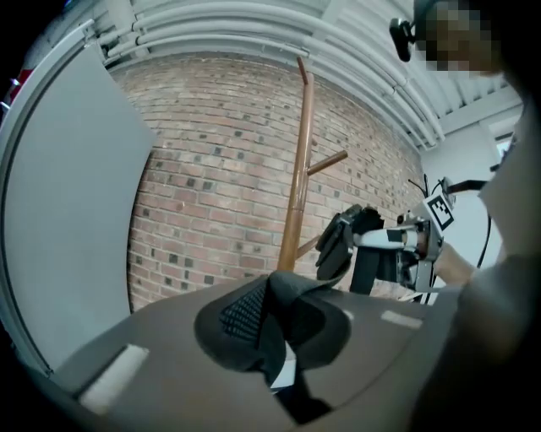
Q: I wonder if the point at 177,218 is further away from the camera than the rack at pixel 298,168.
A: Yes
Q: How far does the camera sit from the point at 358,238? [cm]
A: It's roughly 16.8 centimeters from the lens.
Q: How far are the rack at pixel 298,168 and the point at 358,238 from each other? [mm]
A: Just about 170 millimeters.
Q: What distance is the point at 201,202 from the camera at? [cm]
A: Maybe 51.4 centimeters.
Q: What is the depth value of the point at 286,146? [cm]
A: 60.4 centimeters.
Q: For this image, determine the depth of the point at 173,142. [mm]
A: Roughly 490 millimeters.
